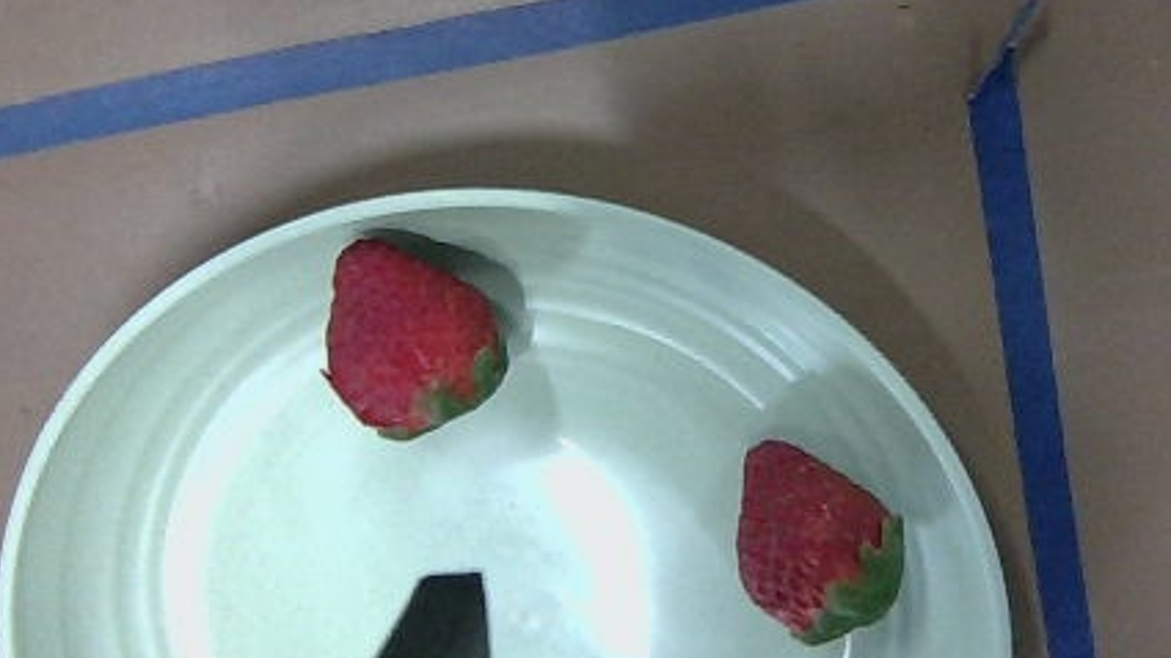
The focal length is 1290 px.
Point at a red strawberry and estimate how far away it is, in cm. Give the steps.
Position in the image: (822, 549)
Edges: (744, 492), (885, 607)
Span in the image = √((885 − 744)² + (607 − 492)²) = 182 px
True span ≈ 3.4 cm
Distance = focal length × true span / span in the image = 1290 × 3.4 / 182 = 24.1 cm
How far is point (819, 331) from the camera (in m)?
0.243
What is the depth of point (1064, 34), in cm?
24.7
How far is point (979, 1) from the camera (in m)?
0.245
